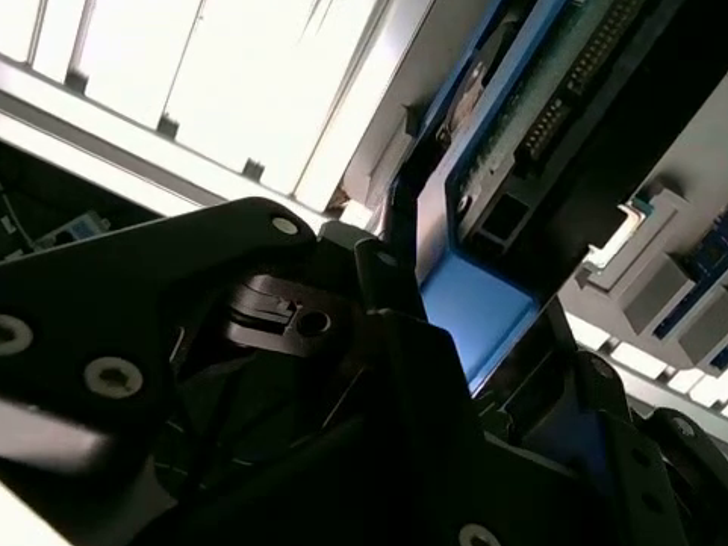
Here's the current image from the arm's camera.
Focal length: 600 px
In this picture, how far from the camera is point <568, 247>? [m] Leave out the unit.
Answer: 0.110
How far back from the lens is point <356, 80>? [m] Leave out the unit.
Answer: 0.253
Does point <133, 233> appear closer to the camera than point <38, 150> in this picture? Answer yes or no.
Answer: Yes
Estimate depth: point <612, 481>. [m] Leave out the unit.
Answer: 0.083
